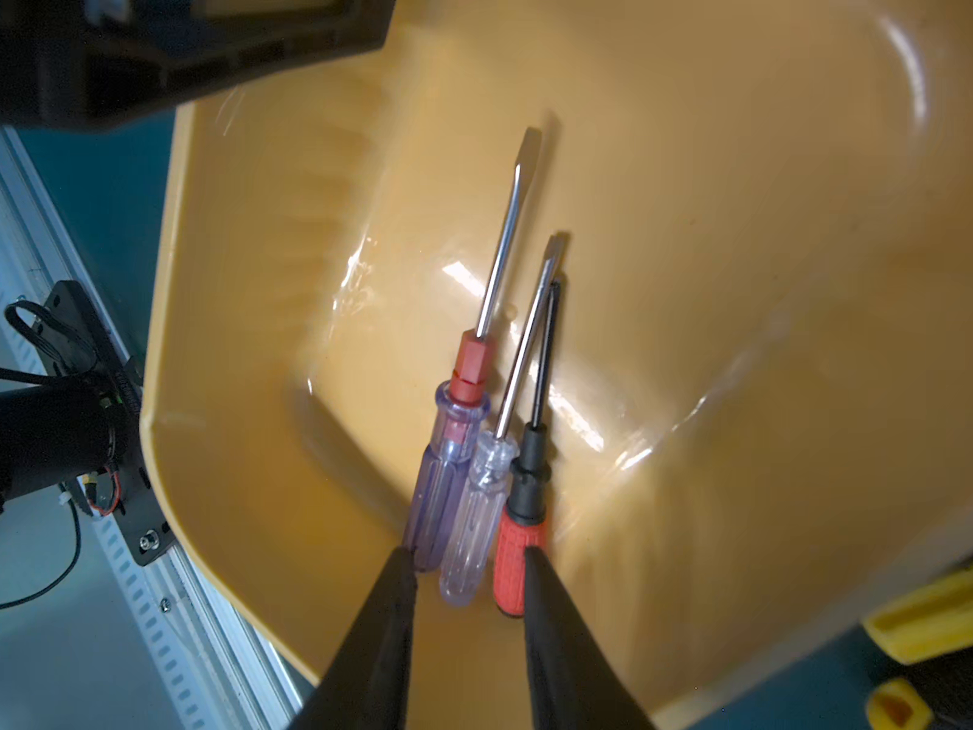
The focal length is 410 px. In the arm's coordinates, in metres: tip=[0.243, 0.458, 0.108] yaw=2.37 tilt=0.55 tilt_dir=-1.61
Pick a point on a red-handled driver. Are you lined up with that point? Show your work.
Red-handled driver: pixel (522, 525)
Going straight down, the gripper lands at: (521, 489)
Gap right in the image ~ 0.000 m
Gap up in the image ~ -0.013 m
Image right, in the arm's axes = (cos(yaw), sin(yaw)) = (cos(2.37), sin(2.37)) = (-0.717, 0.697)
Image up, in the arm's axes = (-sin(yaw), cos(yaw)) = (-0.697, -0.717)
Move = gap right * image right + gap up * image up = 0.000 * (-0.717, 0.697) + (-0.013) * (-0.697, -0.717) = (0.009, 0.009) m
Goal = tip + move = (0.243, 0.458) + (0.009, 0.009) = (0.252, 0.467) m
Distance to move = sqrt(0.009**2 + 0.009**2) = 0.013 m
Lined up (within 0.02 m)? 0.013 < 0.02, so yes
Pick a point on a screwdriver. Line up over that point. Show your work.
Screwdriver: pixel (461, 399)
Going straight down, the gripper lands at: (521, 489)
Gap right in the image ~ -0.022 m
Gap up in the image ~ 0.031 m
Image right, in the arm's axes = (cos(yaw), sin(yaw)) = (cos(2.37), sin(2.37)) = (-0.717, 0.697)
Image up, in the arm's axes = (-sin(yaw), cos(yaw)) = (-0.697, -0.717)
Move = gap right * image right + gap up * image up = -0.022 * (-0.717, 0.697) + 0.031 * (-0.697, -0.717) = (-0.006, -0.038) m
Goal = tip + move = (0.243, 0.458) + (-0.006, -0.038) = (0.237, 0.420) m
Distance to move = sqrt((-0.006)**2 + (-0.038)**2) = 0.038 m
Lined up before moving (within 0.02 m)? 0.038 >= 0.02, so no
